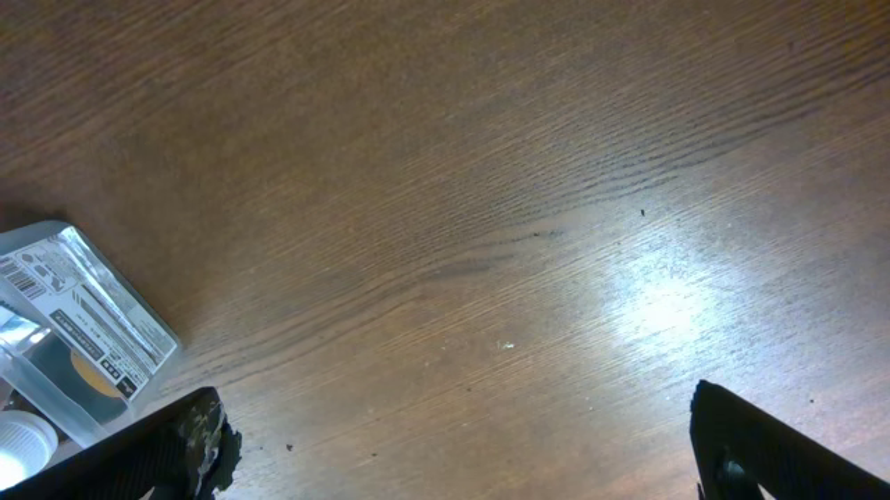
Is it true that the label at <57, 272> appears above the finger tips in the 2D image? yes
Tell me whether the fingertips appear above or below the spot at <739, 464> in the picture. above
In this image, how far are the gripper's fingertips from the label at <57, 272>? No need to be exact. 24 centimeters
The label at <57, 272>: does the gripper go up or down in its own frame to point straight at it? down
